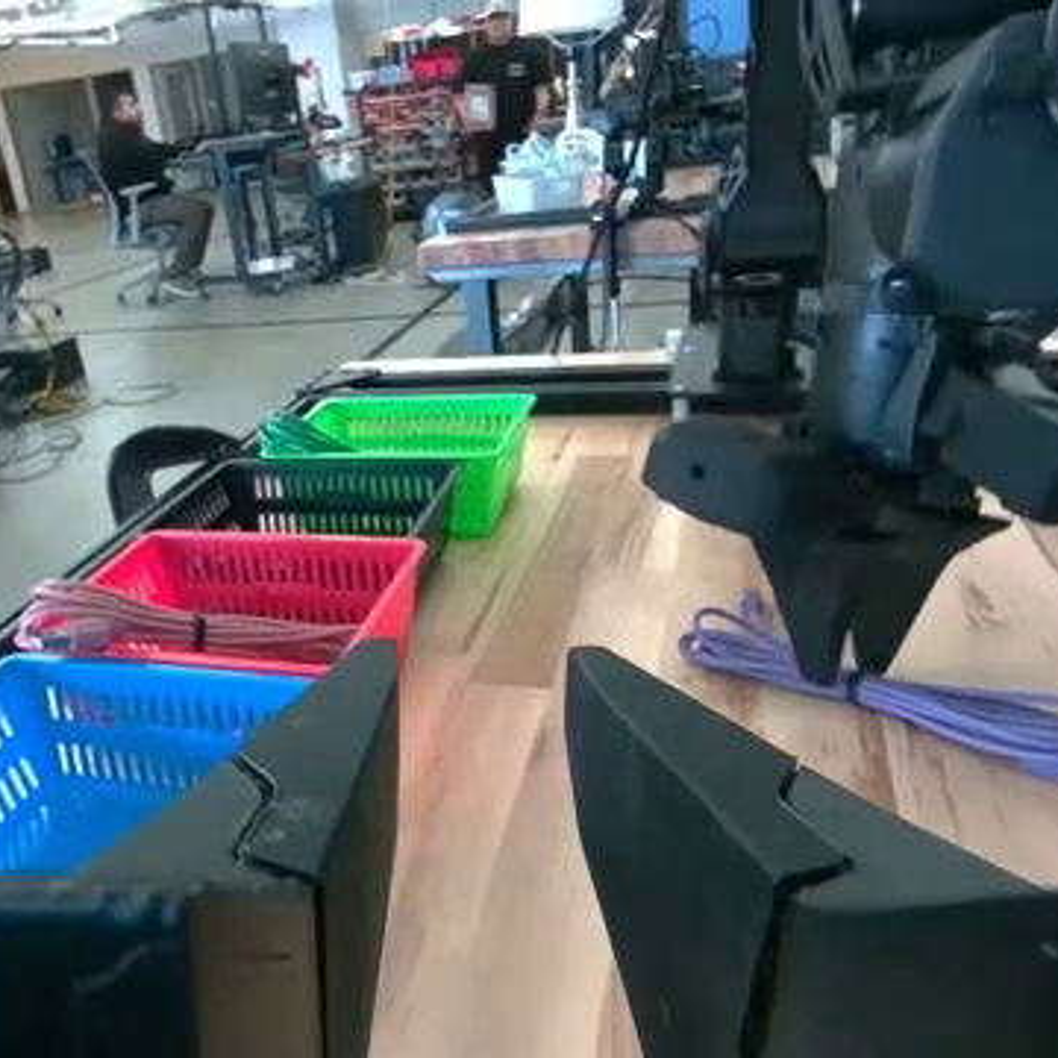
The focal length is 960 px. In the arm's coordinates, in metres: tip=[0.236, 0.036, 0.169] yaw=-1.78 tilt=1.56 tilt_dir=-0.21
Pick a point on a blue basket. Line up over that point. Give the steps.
Blue basket: at (66, 745)
Going straight down, the gripper lands: below the picture
Offset right in the picture ≈ -0.171 m
Offset up in the picture ≈ 0.246 m
Picture right, in the arm's axes = (cos(yaw), sin(yaw)) = (cos(-1.78), sin(-1.78)) = (-0.208, -0.978)
Picture up, in the arm's axes = (-sin(yaw), cos(yaw)) = (0.978, -0.208)
Move = offset right · picture right + offset up · picture up = -0.171 · (-0.208, -0.978) + 0.246 · (0.978, -0.208) = (0.276, 0.116) m
Goal = tip + move = (0.236, 0.036) + (0.276, 0.116) = (0.512, 0.152) m
Length of the move = √(0.276² + 0.116²) = 0.299 m
Lined up before the move (within 0.02 m)? 0.299 ≥ 0.02, so no
